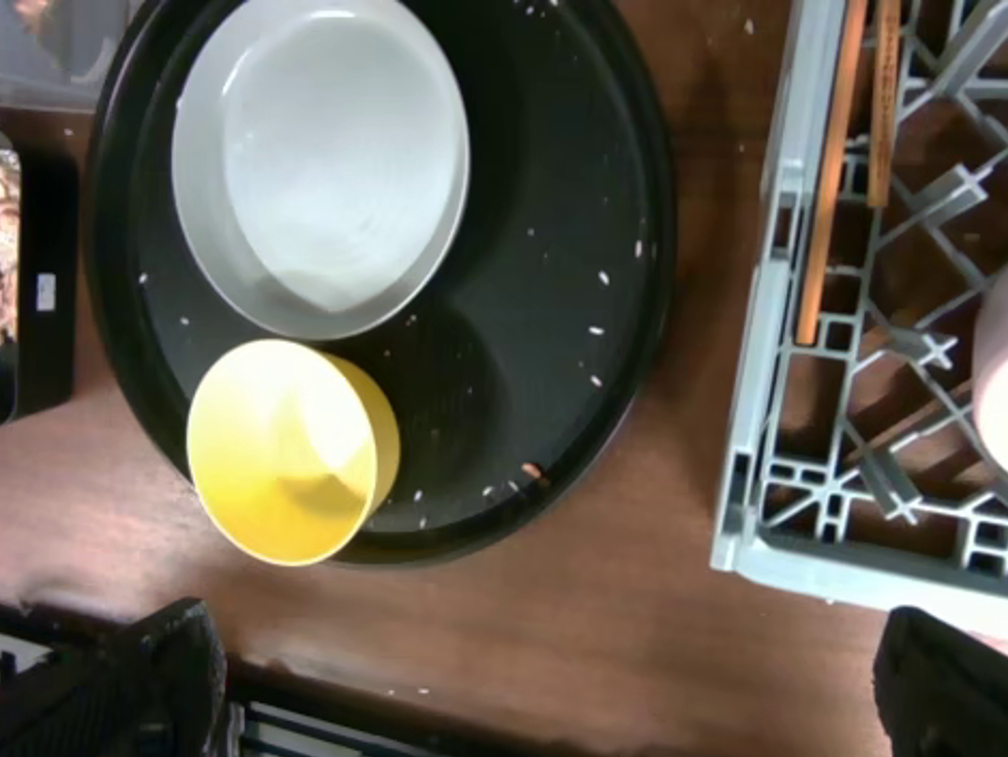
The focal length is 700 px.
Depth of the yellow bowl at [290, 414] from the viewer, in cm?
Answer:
From the lens, the yellow bowl at [290, 414] is about 41.2 centimeters away.
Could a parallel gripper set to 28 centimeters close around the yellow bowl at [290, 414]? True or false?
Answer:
True
